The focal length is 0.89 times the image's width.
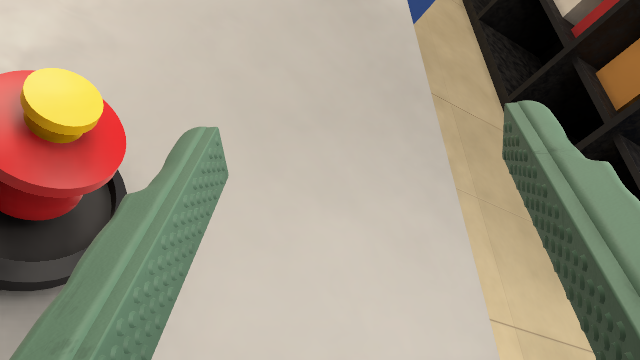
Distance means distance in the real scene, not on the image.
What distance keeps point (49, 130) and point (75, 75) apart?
27 mm

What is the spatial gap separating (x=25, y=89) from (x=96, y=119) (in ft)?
0.084

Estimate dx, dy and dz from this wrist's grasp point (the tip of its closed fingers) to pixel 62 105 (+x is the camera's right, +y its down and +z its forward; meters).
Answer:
(-0.104, -0.015, 0.039)

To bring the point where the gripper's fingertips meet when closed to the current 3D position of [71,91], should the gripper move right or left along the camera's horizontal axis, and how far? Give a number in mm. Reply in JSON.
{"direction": "left", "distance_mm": 104}

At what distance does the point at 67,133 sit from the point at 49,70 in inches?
1.04

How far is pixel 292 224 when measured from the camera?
35.0 cm

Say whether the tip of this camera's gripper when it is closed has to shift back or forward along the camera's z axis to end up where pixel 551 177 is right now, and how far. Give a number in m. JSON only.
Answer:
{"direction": "back", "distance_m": 0.046}

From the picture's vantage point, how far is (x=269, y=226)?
338 mm

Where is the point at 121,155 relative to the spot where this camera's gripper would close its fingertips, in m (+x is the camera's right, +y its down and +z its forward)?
(-0.093, 0.001, 0.066)

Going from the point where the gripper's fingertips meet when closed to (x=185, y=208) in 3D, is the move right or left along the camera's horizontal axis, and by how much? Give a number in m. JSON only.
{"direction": "left", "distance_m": 0.043}

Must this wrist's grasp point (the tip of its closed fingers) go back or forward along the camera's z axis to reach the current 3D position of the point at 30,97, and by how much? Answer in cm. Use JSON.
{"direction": "forward", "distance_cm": 3.5}

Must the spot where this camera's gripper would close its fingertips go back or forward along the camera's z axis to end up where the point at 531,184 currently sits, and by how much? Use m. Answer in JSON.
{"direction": "back", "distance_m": 0.035}

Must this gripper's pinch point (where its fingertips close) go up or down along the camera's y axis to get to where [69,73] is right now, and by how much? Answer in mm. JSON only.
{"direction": "up", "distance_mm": 29}

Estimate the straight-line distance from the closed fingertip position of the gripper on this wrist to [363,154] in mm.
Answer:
270

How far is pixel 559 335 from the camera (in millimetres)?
2200

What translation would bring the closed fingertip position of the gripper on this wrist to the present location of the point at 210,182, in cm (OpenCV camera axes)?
(-4.1, 1.2, -1.1)

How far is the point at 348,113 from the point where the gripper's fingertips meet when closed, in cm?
29.4

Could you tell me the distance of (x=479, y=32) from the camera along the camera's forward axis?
359.8 cm

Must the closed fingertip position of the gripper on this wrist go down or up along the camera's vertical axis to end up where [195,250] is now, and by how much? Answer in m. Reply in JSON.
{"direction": "down", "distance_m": 0.029}

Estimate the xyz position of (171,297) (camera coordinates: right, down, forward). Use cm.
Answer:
(-3.2, 2.5, 12.2)
